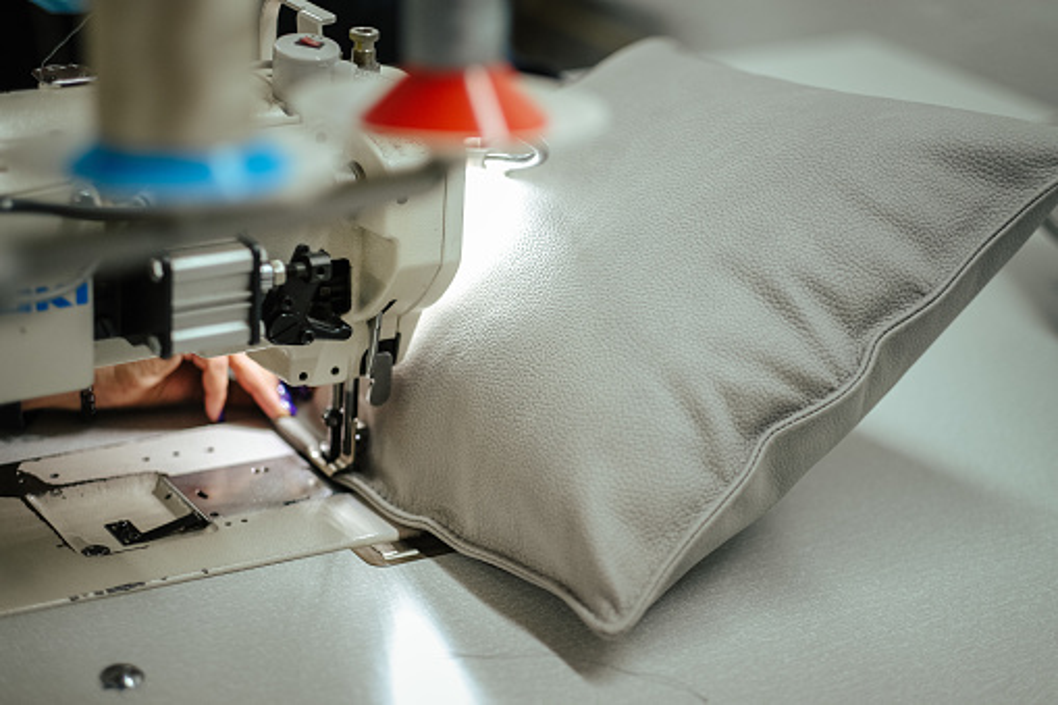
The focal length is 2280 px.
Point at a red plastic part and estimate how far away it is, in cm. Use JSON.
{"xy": [458, 105], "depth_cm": 70.6}
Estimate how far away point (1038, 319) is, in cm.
139.6
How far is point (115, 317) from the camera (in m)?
0.936
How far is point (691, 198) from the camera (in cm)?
106.5
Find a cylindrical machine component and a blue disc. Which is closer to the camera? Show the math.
Cylindrical machine component: at (302, 61), depth ≈ 98.9 cm
Blue disc: at (186, 173), depth ≈ 68.4 cm
Depths: 68.4 < 98.9
Closer: blue disc
